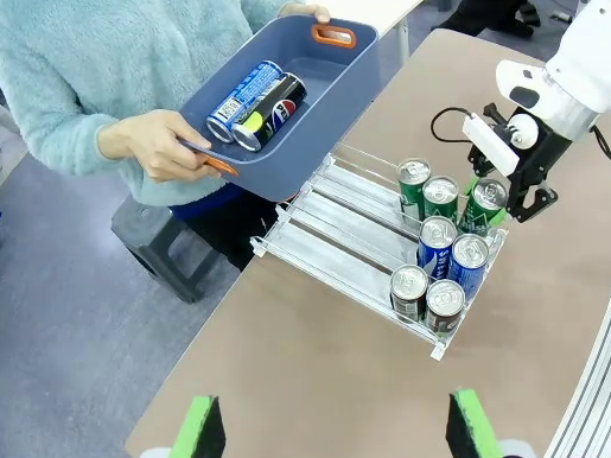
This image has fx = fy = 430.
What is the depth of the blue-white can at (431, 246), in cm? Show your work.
Actual span ≈ 4.3 cm
Edges: (419, 244), (449, 250)
Span in the image = √((449 − 419)² + (250 − 244)²) = 31 px
Distance from the camera = focal length × actual span / span in the image = 430 × 4.3 / 31 = 59.6 cm
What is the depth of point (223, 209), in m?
0.884
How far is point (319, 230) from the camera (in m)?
0.763
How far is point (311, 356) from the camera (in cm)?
67.6
